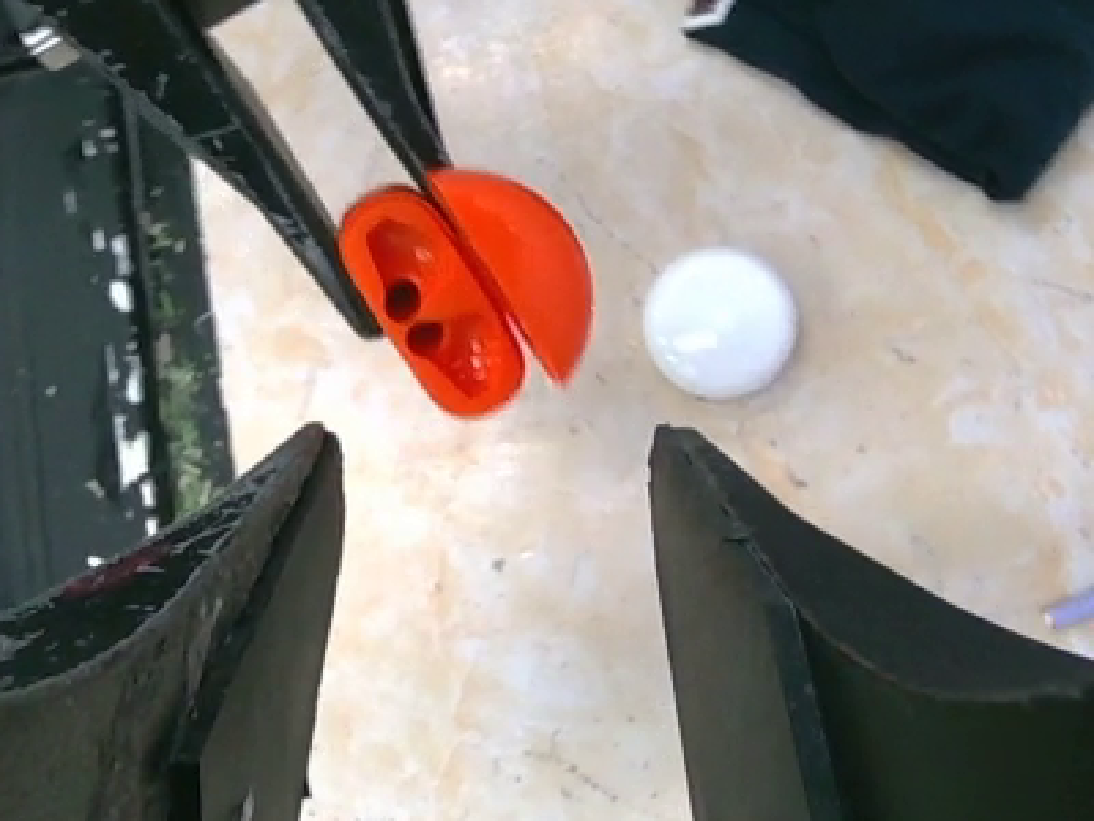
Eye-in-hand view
In the picture, is moving to the white round disc from the centre a move away from or towards the left edge?
(1) away from
(2) towards
(1)
To set a cup down right next to the white round disc, which side of the image should it go on, right or left?
(1) left
(2) right
(2)
